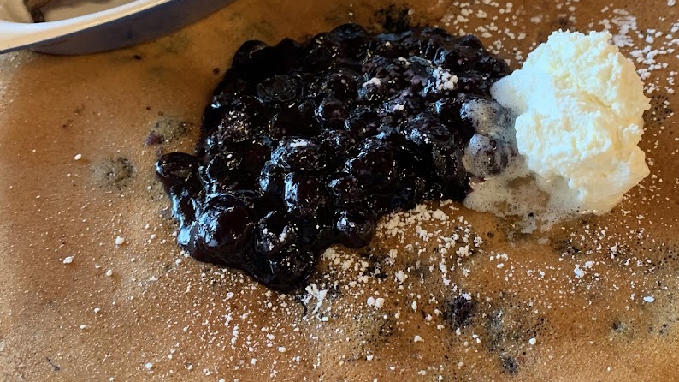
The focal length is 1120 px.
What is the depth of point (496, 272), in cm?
35.2
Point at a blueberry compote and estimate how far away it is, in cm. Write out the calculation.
Location: (327, 143)
Endpoints: (179, 229), (496, 57)
Size in pixels = √((496 − 179)² + (229 − 57)²) = 361 px
Physical size ≈ 11.9 cm
Distance = focal length × physical size / size in pixels = 1120 × 11.9 / 361 = 36.9 cm
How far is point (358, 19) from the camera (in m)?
0.416
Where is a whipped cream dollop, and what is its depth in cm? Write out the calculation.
Location: (563, 129)
Endpoints: (504, 213), (619, 50)
Size in pixels = √((619 − 504)² + (213 − 50)²) = 199 px
Physical size ≈ 6.4 cm
Distance = focal length × physical size / size in pixels = 1120 × 6.4 / 199 = 36.0 cm
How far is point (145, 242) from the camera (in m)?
0.359
